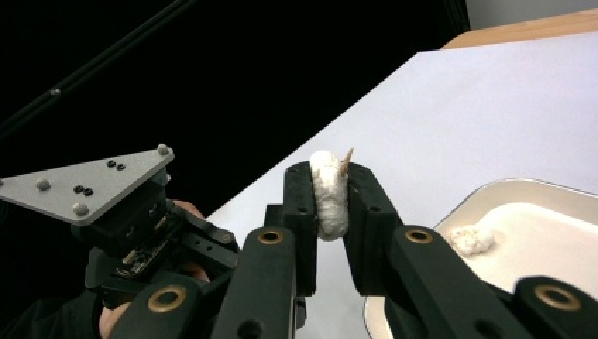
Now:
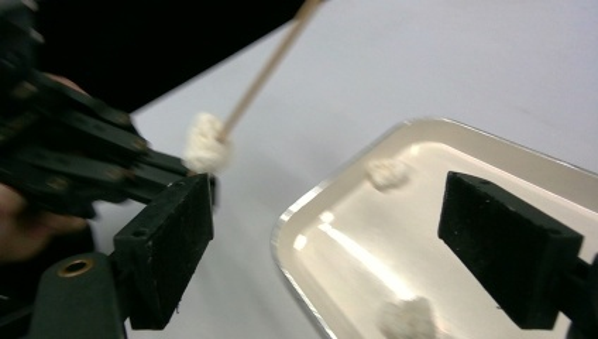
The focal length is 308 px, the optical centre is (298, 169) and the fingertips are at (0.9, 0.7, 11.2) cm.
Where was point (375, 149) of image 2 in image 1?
[456, 216]
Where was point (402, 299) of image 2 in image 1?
out of view
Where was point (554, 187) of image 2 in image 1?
out of view
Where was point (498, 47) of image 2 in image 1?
[579, 93]
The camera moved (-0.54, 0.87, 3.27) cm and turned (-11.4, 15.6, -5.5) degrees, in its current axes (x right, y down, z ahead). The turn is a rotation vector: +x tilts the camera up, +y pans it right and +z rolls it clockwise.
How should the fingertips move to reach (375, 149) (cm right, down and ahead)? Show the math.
Match in image 1: (456, 216)
Lens distortion: small
Without the rotation = (456, 216) rotated by (11.4, -15.6, 5.5) degrees = (358, 162)
Disparity in x = 358 - 375 = -17 px
Pixels from centre = 358 - 298 = 60 px
Depth = (focal length × move right - pixels from centre × move ahead) / disparity = (308 × (-0.54) - 60 × 3.27) / (-17) = (-166.32 - 196.2) / (-17) = -362.52 / (-17) = 21.3 cm
Right of the camera = (x - centre x) × depth / focal length = (375 - 298) × 21.3 / 308 = 5.3 cm
Down from the camera = (y - centre y) × depth / focal length = (149 - 169) × 21.3 / 308 = -1.4 cm
From the fingertips = (right, down, depth) - fingertips = (5.3, -1.4, 21.3) - (0.9, 0.7, 11.2) = (4.4, -2.1, 10.1) cm
Between the fingers? no
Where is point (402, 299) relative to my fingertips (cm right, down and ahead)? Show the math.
Match in image 1: out of view, so can't triangulate
Depth ≈ 15.6 cm
Right of the camera = (x - centre x) × depth / focal length = (402 - 298) × 15.6 / 308 = 5.3 cm
Down from the camera = (y - centre y) × depth / focal length = (299 - 169) × 15.6 / 308 = 6.6 cm
From the fingertips = (right, down, depth) - fingertips = (5.3, 6.6, 15.6) - (0.9, 0.7, 11.2) = (4.4, 5.9, 4.4) cm
Between the fingers? no
